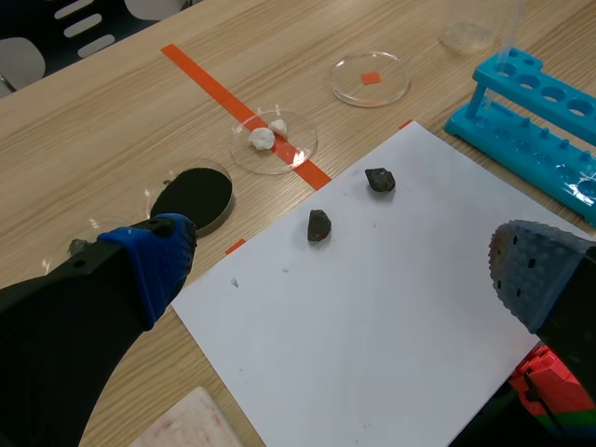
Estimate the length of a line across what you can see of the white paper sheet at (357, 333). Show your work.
Physical span ≈ 29.4 cm
Edge pixels: (246, 415), (537, 204)
Apparent span = √((537 - 246)² + (415 - 204)²) = 359 px
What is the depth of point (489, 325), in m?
0.269
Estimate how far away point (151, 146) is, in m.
0.392
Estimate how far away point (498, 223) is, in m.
0.311
